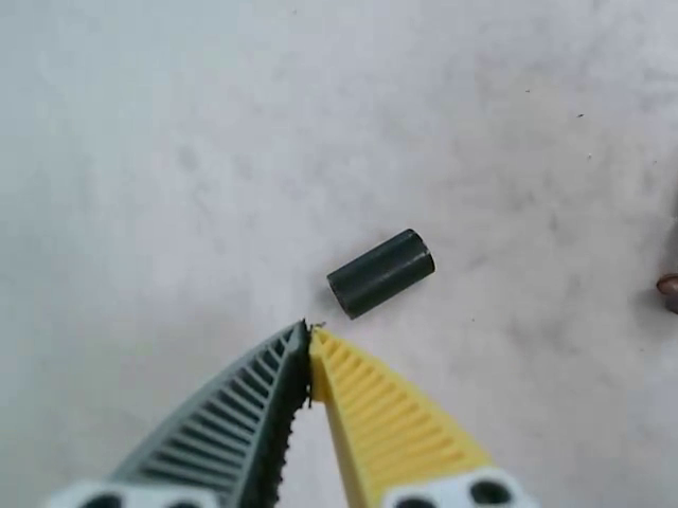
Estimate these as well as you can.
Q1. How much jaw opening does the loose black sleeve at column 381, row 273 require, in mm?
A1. Approx. 18 mm

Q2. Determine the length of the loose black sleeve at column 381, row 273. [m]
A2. Approx. 0.037 m

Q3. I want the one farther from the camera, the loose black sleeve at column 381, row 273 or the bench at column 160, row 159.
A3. The bench

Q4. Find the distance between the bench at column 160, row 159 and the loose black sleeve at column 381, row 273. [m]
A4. Approx. 0.107 m

